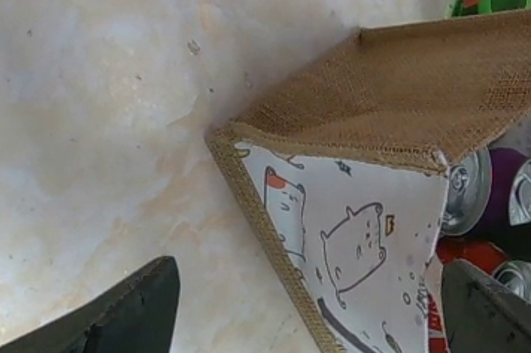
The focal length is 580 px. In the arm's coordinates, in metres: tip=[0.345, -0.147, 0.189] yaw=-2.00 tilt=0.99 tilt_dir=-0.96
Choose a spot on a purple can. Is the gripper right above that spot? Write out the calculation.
Purple can: pixel (524, 188)
Spot straight below the gripper: (101, 220)
Gap right in the image: about 0.199 m
Gap up in the image: about 0.014 m
Image right, in the arm's axes = (cos(yaw), sin(yaw)) = (cos(-2.00), sin(-2.00)) = (-0.416, -0.909)
Image up, in the arm's axes = (-sin(yaw), cos(yaw)) = (0.909, -0.416)
Move = gap right * image right + gap up * image up = 0.199 * (-0.416, -0.909) + 0.014 * (0.909, -0.416) = (-0.070, -0.187) m
New position = tip + move = (0.345, -0.147) + (-0.070, -0.187) = (0.275, -0.334) m
Length of the move = sqrt((-0.070)^2 + (-0.187)^2) = 0.200 m
Lined up (within 0.02 m)? 0.200 >= 0.02, so no
